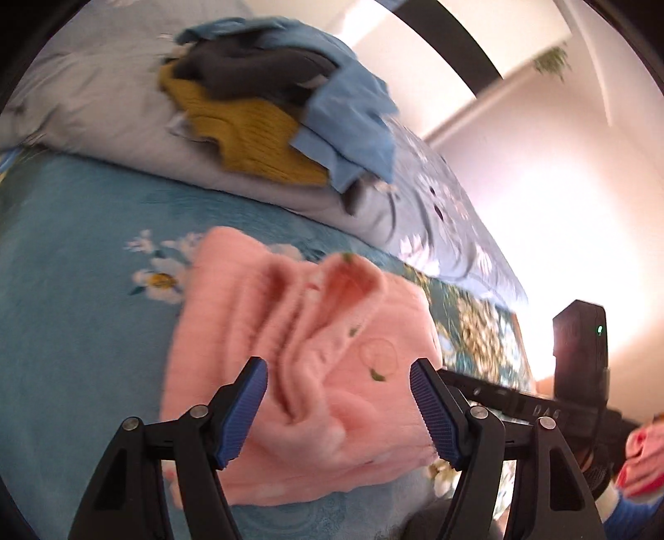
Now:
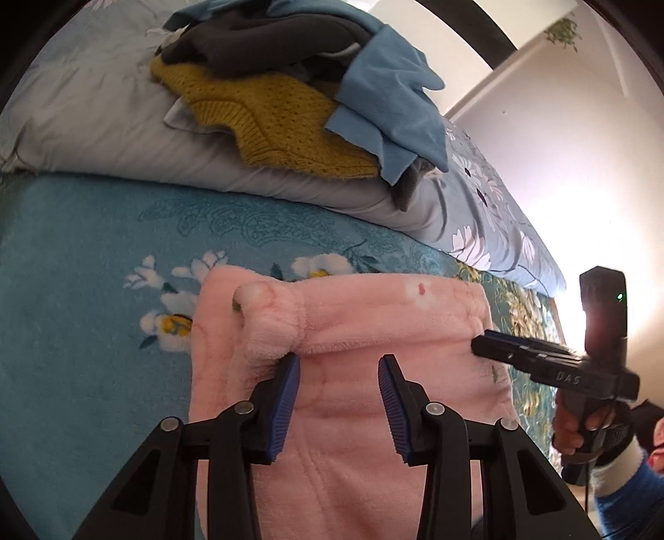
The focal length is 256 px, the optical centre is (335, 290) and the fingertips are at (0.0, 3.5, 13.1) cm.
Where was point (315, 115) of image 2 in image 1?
[282, 134]
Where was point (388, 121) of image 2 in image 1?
[341, 141]
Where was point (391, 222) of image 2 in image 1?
[342, 224]
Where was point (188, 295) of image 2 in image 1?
[173, 261]
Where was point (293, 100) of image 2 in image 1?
[266, 121]
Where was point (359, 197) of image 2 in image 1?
[312, 201]
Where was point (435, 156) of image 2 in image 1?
[381, 171]
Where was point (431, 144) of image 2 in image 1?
[380, 161]
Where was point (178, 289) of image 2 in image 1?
[166, 256]
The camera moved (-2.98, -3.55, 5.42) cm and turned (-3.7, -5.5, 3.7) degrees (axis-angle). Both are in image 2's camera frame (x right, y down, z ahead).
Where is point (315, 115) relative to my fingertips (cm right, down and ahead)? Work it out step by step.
Match in image 1: (282, 134)
Lens distortion: too large to triangulate
Estimated depth ≈ 18.4 cm
Right of the camera ≈ -1.7 cm
Down from the camera ≈ -15.2 cm
Offset = (right, down, depth) − fingertips = (-1.7, -15.2, 18.4) − (0.0, 3.5, 13.1) = (-1.7, -18.7, 5.3) cm
Between the fingers? no
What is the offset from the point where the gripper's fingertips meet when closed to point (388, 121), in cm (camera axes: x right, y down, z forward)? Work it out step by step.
Match in image 1: (341, 141)
Lens distortion: too large to triangulate
Estimated depth ≈ 17.9 cm
Right of the camera ≈ 4.5 cm
Down from the camera ≈ -14.3 cm
Offset = (right, down, depth) − fingertips = (4.5, -14.3, 17.9) − (0.0, 3.5, 13.1) = (4.5, -17.8, 4.8) cm
Between the fingers? no
